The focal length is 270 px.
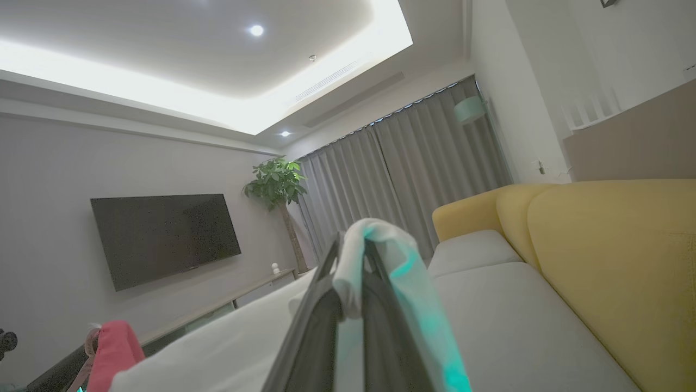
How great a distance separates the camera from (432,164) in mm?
3621

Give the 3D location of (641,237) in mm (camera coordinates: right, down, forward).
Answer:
(514, 34, 447)

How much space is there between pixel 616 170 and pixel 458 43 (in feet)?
9.117

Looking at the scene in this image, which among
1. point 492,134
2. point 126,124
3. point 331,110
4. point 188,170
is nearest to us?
point 126,124

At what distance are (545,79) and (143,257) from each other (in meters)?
3.044

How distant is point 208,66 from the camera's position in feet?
8.438

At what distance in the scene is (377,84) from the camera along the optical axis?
11.364 ft

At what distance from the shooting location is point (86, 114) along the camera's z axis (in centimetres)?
217.0

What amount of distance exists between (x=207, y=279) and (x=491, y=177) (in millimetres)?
3456

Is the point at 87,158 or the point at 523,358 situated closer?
the point at 523,358

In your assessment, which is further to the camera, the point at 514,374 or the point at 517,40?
the point at 517,40

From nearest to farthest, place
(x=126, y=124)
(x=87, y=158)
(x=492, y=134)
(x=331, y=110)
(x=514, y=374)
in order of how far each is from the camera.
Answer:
(x=514, y=374)
(x=87, y=158)
(x=126, y=124)
(x=492, y=134)
(x=331, y=110)

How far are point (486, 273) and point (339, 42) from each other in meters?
2.711

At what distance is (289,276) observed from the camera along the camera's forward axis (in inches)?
126.28

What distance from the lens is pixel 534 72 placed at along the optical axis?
4.878 feet

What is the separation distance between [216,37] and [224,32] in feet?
0.254

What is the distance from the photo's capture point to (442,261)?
1903 millimetres

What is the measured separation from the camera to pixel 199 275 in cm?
253.7

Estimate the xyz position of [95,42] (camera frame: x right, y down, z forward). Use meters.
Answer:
(-1.922, -1.337, 1.916)

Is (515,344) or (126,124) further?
(126,124)

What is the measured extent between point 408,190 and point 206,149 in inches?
104.04

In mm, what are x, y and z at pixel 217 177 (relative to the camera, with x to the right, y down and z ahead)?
(-1560, -480, 3177)

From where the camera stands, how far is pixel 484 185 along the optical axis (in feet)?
11.185
